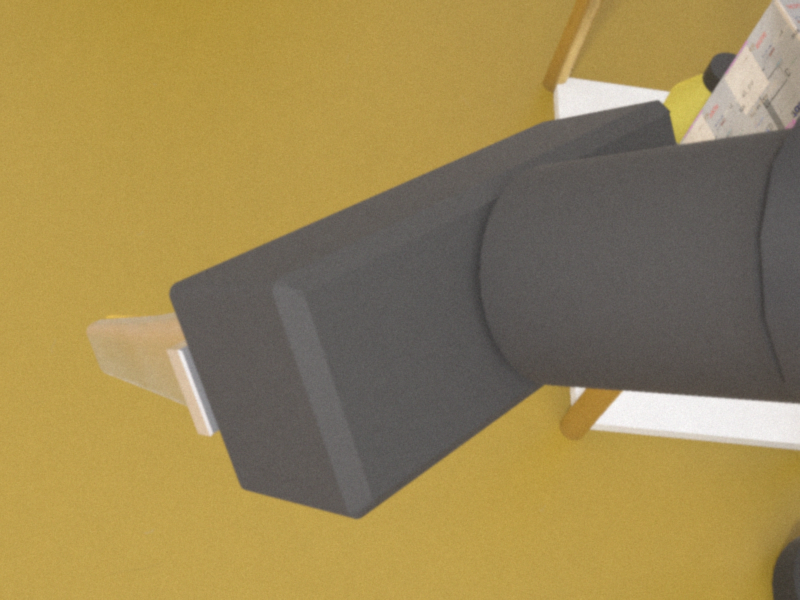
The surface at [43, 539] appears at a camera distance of 21.6 inches.
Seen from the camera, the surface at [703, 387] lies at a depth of 6.3 inches.
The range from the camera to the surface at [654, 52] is 32.6 inches.
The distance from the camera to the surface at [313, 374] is 6.4 inches.
